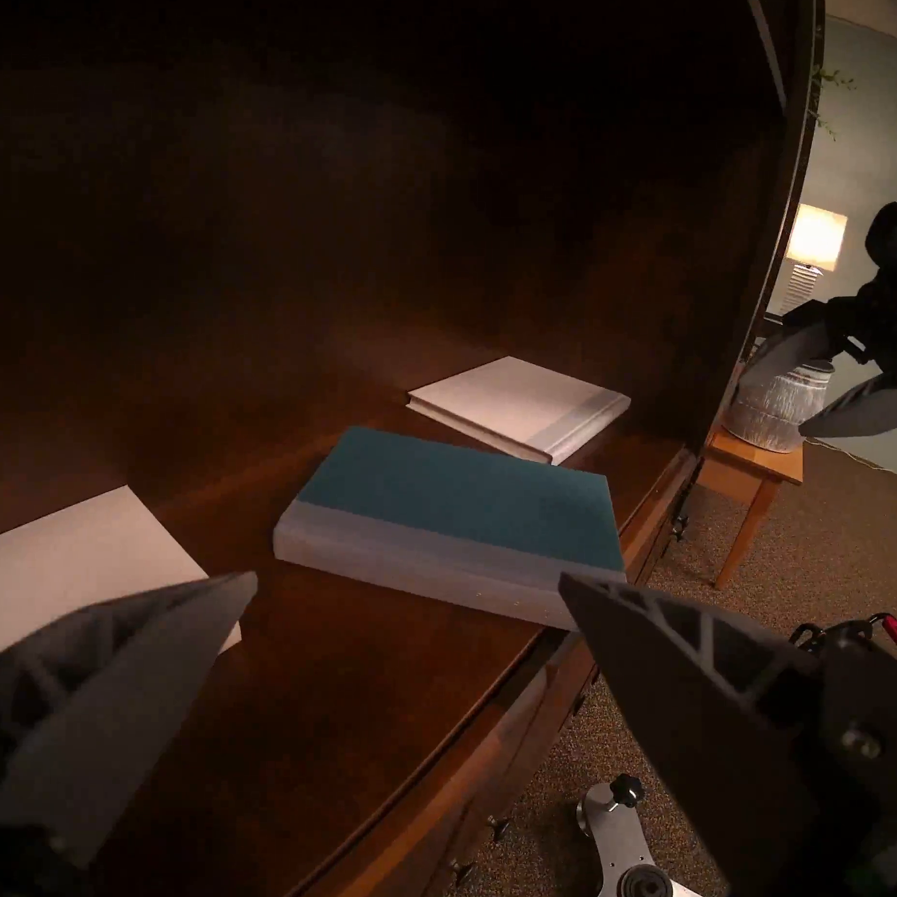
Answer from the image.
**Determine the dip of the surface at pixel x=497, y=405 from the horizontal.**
1 deg

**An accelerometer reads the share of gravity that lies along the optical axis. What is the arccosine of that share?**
60 deg

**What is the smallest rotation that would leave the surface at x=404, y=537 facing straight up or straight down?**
1 deg

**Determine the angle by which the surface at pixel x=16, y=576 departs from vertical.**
89 deg

